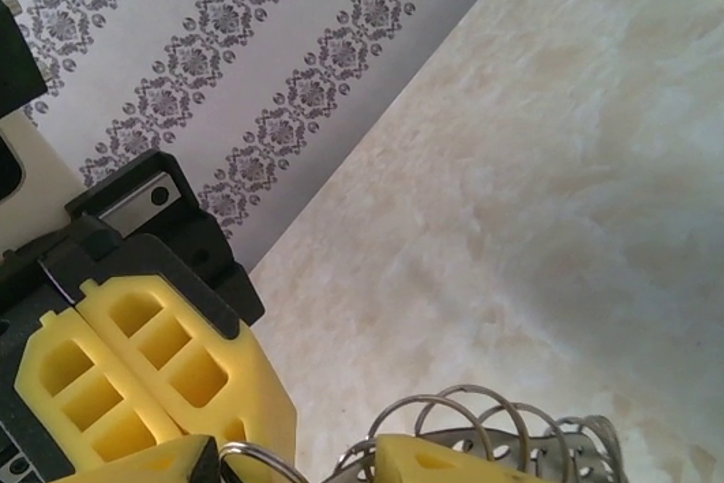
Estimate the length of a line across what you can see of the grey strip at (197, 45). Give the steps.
True size: about 6.0 cm
Edge pixels: (181, 33), (225, 66)
Size in pixels = sqrt((225 - 181)^2 + (66 - 33)^2) = 55 px
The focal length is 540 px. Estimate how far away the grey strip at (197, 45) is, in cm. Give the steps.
Distance from the camera = focal length * true size / size in pixels = 540 * 6.0 / 55 = 58.9 cm
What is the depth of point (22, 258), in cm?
13.7
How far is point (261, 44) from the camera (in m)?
0.627
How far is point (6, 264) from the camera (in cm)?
13.7
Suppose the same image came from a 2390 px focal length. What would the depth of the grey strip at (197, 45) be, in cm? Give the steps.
Distance from the camera = focal length * true size / size in pixels = 2390 * 6.0 / 55 = 260.7 cm
